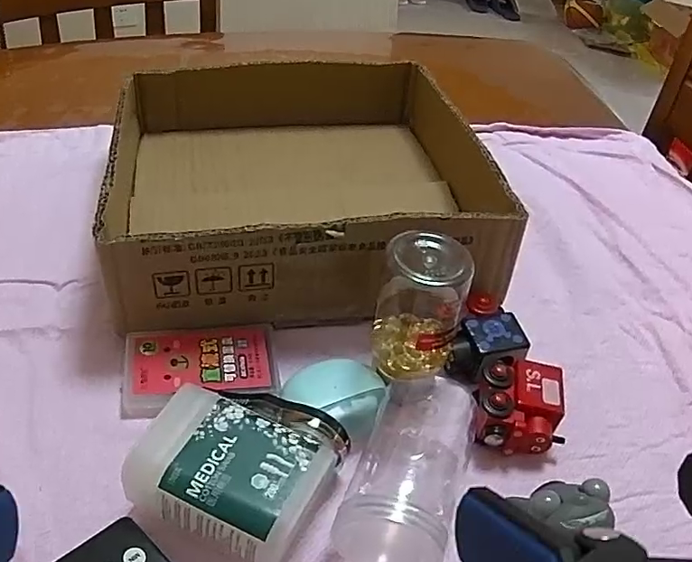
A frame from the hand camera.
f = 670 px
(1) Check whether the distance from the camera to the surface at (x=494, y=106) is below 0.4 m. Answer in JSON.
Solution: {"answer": false}
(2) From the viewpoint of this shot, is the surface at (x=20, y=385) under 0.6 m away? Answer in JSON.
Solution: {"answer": true}
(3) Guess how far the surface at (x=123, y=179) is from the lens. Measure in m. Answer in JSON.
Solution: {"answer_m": 0.433}
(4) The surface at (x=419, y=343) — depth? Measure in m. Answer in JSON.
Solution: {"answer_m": 0.338}
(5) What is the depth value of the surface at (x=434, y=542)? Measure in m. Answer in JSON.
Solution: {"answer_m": 0.267}
